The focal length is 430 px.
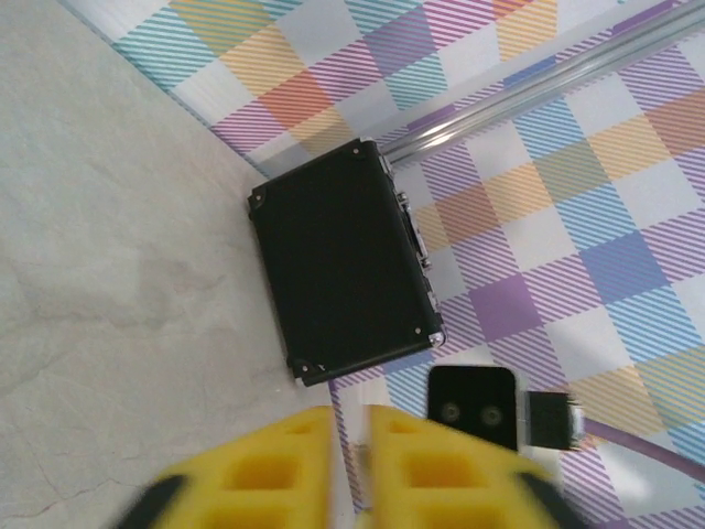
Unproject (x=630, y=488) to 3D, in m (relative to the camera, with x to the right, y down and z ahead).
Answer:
(0.367, 0.288, 0.553)

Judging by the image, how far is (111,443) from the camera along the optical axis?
315 millimetres

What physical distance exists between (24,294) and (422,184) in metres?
0.638

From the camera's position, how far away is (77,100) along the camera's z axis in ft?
1.349

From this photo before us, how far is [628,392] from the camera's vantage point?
1.910 ft

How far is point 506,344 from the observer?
66.2cm

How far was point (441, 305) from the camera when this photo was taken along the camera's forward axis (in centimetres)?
71.8

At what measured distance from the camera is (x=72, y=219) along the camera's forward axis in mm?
356

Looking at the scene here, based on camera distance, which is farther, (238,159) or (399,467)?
(238,159)

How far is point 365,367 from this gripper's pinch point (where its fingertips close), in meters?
0.468

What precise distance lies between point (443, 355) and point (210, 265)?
0.391m

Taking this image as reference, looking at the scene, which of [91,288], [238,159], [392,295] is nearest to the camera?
[91,288]

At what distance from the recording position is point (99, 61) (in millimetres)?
462

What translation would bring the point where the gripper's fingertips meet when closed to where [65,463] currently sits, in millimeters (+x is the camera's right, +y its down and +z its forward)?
(-185, 94, 188)

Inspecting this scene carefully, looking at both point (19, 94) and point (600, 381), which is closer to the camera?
point (19, 94)

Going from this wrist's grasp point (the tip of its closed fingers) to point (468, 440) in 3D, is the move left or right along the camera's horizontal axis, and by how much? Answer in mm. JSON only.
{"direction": "right", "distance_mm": 20}

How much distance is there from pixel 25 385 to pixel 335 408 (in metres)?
0.490

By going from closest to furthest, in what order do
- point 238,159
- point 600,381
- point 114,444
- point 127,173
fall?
point 114,444 → point 127,173 → point 600,381 → point 238,159

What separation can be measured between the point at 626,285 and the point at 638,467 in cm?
24.3

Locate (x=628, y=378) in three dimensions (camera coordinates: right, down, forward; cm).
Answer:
(38.7, 15.4, 58.7)

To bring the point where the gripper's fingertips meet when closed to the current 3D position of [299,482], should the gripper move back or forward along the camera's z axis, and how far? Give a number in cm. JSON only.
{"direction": "back", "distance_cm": 3.0}

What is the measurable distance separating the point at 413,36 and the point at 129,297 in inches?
19.98

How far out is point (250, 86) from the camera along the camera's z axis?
615mm

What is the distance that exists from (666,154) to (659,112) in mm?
74

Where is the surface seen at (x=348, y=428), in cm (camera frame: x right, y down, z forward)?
(0.4, 27.0, 71.9)

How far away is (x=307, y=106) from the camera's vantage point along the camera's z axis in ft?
2.229

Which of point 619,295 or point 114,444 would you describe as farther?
point 619,295
